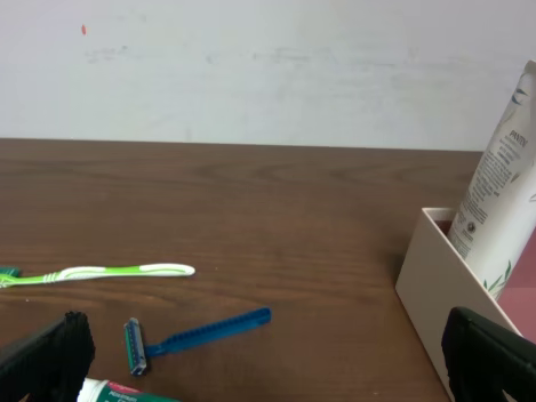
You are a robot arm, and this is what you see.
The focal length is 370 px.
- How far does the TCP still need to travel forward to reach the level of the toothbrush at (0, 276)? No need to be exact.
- 193 mm
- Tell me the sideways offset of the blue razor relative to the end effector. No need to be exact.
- Left by 19 mm
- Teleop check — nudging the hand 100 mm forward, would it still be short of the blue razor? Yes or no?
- Yes
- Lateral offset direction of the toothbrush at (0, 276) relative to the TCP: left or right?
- Left
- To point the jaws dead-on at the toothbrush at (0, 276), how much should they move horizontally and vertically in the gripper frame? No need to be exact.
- Left by 231 mm / down by 137 mm
